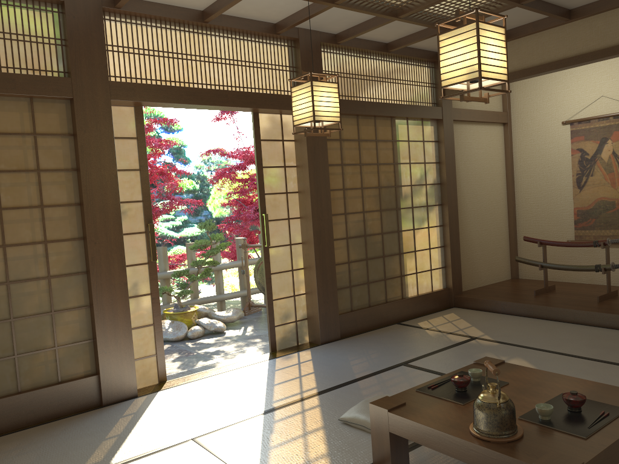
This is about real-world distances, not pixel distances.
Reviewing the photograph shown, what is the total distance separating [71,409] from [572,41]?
17.6 ft

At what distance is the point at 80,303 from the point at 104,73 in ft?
5.52

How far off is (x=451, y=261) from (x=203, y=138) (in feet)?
21.6

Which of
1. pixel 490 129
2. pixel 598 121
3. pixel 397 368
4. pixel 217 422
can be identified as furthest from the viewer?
pixel 490 129

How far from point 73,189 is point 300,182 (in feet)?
6.83

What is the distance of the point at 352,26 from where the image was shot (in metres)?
5.07

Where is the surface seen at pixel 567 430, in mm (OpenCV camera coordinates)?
(1080, 830, 2240)

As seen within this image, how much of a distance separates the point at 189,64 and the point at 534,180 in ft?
15.5

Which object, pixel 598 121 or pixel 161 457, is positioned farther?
pixel 598 121

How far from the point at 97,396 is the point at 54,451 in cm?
73

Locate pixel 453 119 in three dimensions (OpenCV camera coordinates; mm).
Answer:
(1708, -1334, 6376)

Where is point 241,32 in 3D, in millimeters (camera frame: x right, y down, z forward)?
(-595, -1747, 4689)

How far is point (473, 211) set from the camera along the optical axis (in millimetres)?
6752

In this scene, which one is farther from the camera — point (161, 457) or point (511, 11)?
point (511, 11)

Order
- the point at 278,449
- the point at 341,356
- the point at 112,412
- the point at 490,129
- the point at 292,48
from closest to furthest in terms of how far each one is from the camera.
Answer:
the point at 278,449
the point at 112,412
the point at 341,356
the point at 292,48
the point at 490,129

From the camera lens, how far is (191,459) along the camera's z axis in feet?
9.73

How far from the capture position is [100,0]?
3.88 metres

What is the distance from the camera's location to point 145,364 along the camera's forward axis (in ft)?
14.1

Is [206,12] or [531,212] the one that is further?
[531,212]

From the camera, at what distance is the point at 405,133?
19.7ft

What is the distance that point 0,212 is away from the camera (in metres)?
3.57

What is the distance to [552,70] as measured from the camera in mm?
5234

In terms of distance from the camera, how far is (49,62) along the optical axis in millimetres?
3759
